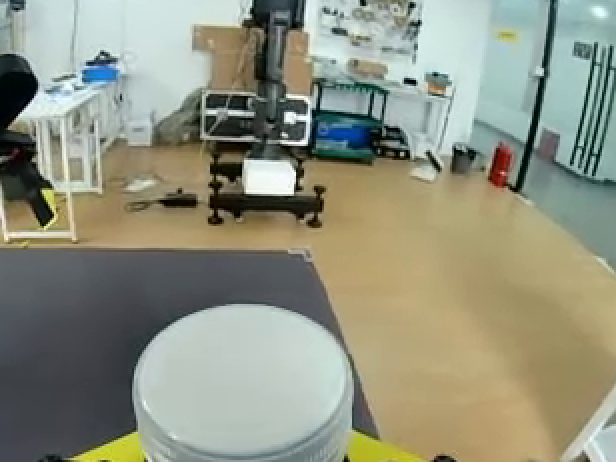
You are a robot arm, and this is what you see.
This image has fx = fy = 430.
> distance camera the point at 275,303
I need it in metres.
0.560 metres.
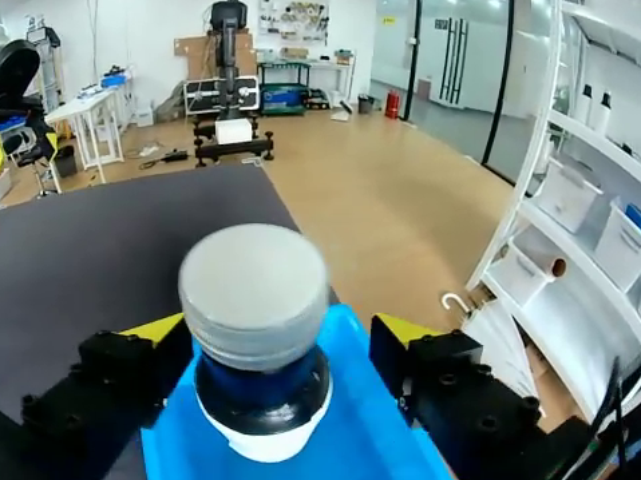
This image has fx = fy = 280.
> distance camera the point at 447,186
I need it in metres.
2.287 metres.
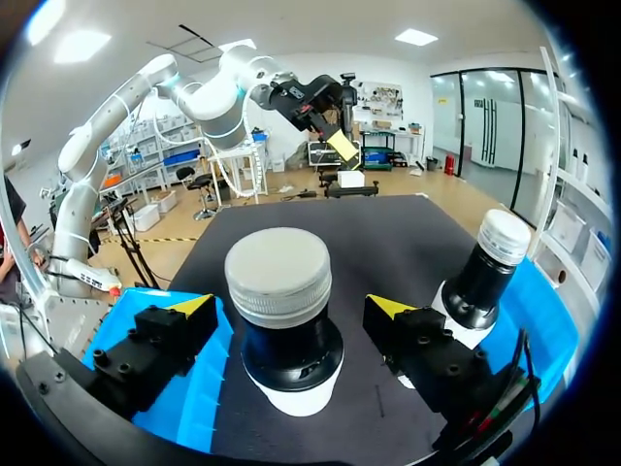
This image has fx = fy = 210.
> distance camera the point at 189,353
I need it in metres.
0.072 metres.
